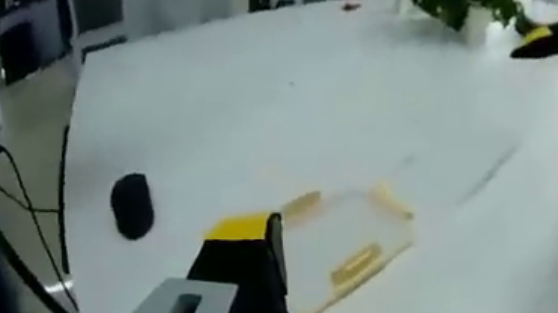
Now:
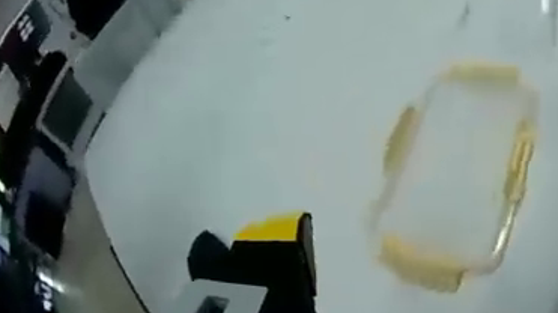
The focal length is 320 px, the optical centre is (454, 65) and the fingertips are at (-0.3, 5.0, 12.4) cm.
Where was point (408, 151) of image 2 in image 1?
[301, 223]
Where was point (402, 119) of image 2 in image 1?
[306, 196]
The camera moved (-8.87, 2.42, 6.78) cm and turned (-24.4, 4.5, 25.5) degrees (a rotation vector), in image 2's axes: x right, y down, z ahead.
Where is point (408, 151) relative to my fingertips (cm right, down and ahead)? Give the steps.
In image 1: (301, 223)
Lens distortion: too large to triangulate
Depth by eye ≈ 27.3 cm
Right of the camera ≈ -4.1 cm
Down from the camera ≈ 7.5 cm
From the fingertips = (right, down, depth) − fingertips = (-4.1, 7.5, 27.3) − (-0.3, 5.0, 12.4) = (-3.8, 2.5, 14.9) cm
Is that point where the fingertips would close? no
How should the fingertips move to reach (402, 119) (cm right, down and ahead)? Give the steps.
In image 1: (306, 196)
Lens distortion: too large to triangulate
Depth by eye ≈ 25.7 cm
Right of the camera = (x − centre x) × depth ÷ focal length = (402 − 454) × 25.7 ÷ 320 = -4.2 cm
Down from the camera = (y − centre y) × depth ÷ focal length = (119 − 65) × 25.7 ÷ 320 = 4.3 cm
From the fingertips = (right, down, depth) − fingertips = (-4.2, 4.3, 25.7) − (-0.3, 5.0, 12.4) = (-3.9, -0.7, 13.3) cm
Is that point where the fingertips would close? no
